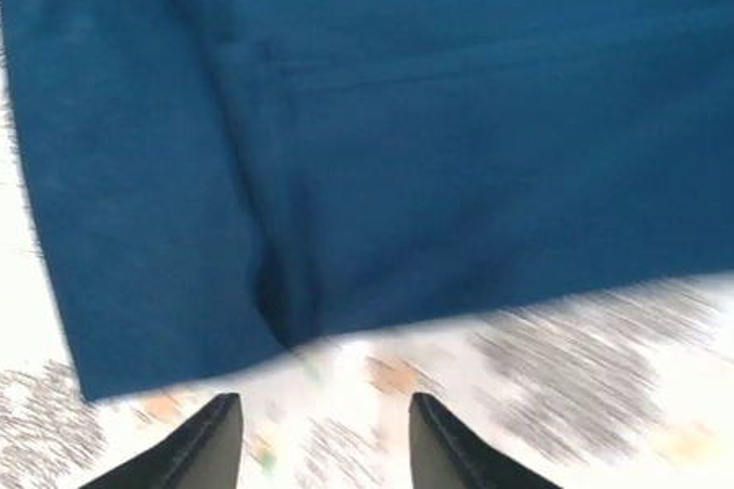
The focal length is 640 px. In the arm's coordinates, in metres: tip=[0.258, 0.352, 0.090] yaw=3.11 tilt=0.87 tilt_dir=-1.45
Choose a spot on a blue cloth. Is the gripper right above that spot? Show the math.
Blue cloth: at (294, 136)
Going straight down, the gripper lands at: (366, 378)
Offset right in the image ~ -0.024 m
Offset up in the image ~ 0.082 m
Image right, in the arm's axes = (cos(yaw), sin(yaw)) = (cos(3.11), sin(3.11)) = (-1.000, 0.032)
Image up, in the arm's axes = (-sin(yaw), cos(yaw)) = (-0.032, -1.000)
Move = offset right * image right + offset up * image up = -0.024 * (-1.000, 0.032) + 0.082 * (-0.032, -1.000) = (0.021, -0.083) m
Goal = tip + move = (0.258, 0.352) + (0.021, -0.083) = (0.279, 0.269) m
Distance to move = sqrt(0.021**2 + (-0.083)**2) = 0.086 m
Lined up (within 0.02 m)? 0.086 >= 0.02, so no
